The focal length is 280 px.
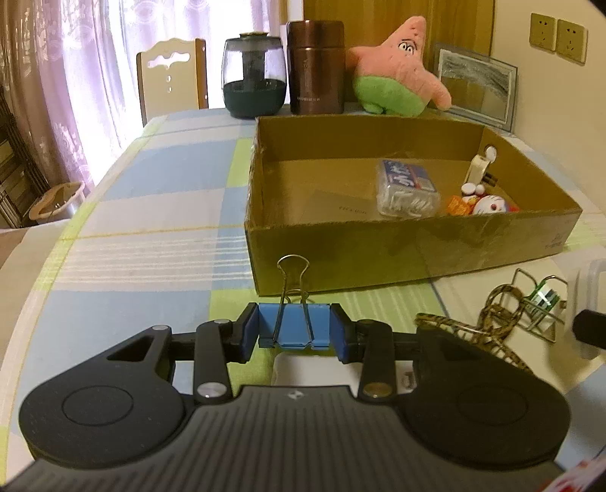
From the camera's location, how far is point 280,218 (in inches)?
10.66

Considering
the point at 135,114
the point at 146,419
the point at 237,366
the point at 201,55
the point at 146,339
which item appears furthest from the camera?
the point at 135,114

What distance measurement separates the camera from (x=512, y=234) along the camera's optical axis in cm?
18.5

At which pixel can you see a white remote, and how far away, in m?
(314, 372), 0.153 m

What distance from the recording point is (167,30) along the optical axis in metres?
1.00

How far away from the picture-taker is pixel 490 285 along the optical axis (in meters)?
0.20

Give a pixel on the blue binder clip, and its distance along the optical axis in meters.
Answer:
(294, 326), 0.145 meters

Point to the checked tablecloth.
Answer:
(152, 196)

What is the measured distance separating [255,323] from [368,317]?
0.09 metres

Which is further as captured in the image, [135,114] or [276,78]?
[135,114]

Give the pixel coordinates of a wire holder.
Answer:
(538,303)

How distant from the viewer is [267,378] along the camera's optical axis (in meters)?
0.16

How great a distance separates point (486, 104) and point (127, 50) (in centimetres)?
155.1

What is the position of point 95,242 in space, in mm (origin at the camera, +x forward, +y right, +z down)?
(247, -213, 2)

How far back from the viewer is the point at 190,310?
195 mm

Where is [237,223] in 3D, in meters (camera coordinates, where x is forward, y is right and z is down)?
(0.270, -0.056, -0.017)

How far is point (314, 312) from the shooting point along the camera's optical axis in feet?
0.49

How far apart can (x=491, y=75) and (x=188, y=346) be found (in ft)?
2.46

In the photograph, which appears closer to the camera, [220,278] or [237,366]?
[237,366]

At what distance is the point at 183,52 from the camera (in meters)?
0.91

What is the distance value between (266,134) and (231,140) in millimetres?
116

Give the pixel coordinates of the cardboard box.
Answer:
(397, 247)
